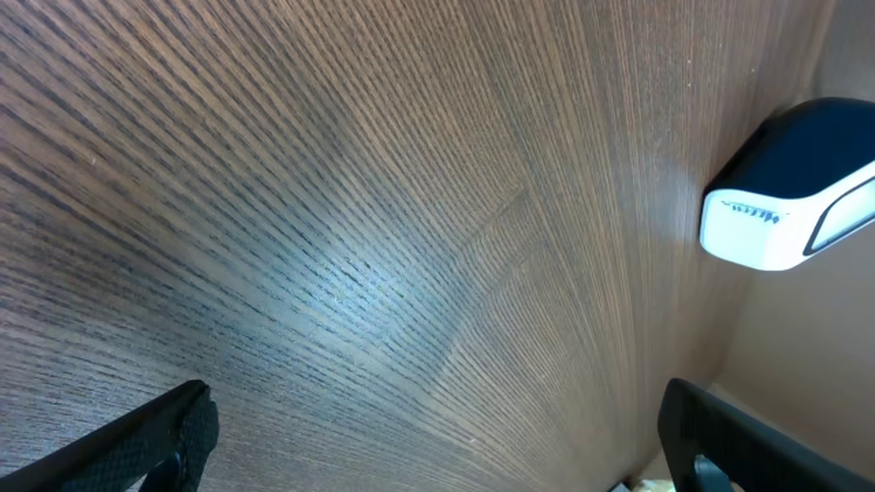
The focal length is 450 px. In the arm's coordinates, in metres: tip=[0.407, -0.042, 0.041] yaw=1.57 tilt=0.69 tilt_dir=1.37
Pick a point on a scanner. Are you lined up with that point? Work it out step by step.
Scanner: pixel (786, 185)
Going straight down, the gripper lands at: (318, 279)
Error right in the picture ≈ 0.288 m
Error up in the picture ≈ -0.036 m (as if seen from straight overhead; perspective puts the point's pixel above the landing spot)
Picture right, in the arm's axes = (cos(yaw), sin(yaw)) = (cos(1.57), sin(1.57)) = (0.001, 1.000)
Picture up, in the arm's axes = (-sin(yaw), cos(yaw)) = (-1.000, 0.001)
Move = error right * picture right + error up * picture up = 0.288 * (0.001, 1.000) + (-0.036) * (-1.000, 0.001) = (0.036, 0.288) m
New position = tip + move = (0.407, -0.042) + (0.036, 0.288) = (0.443, 0.246) m
Length of the move = sqrt(0.036^2 + 0.288^2) = 0.290 m
Lined up (within 0.02 m)? 0.290 >= 0.02, so no
